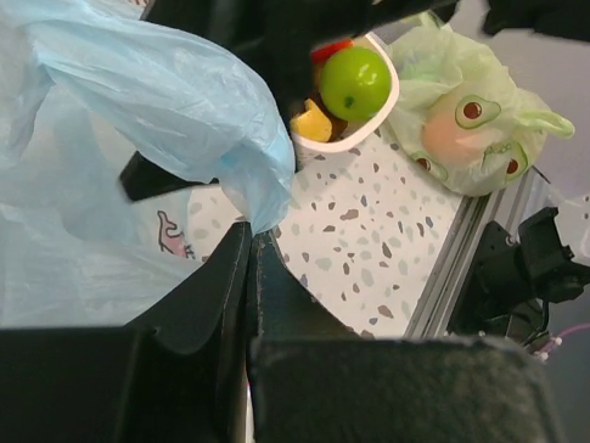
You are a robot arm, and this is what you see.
Q1. Any idea how wide the plastic bag @ (462, 121) is?
A. 6.7 in
B. 13.0 in
A1. A

Q2. How long is the plastic bag @ (462, 121), measured along its longest visible side?
A. 7.1 in
B. 10.1 in
C. 14.2 in
A2. B

Q3. Camera-wise, the yellow pear-shaped fruit or the plastic bag @ (462, 121), which is closer?
A. the plastic bag
B. the yellow pear-shaped fruit
A3. B

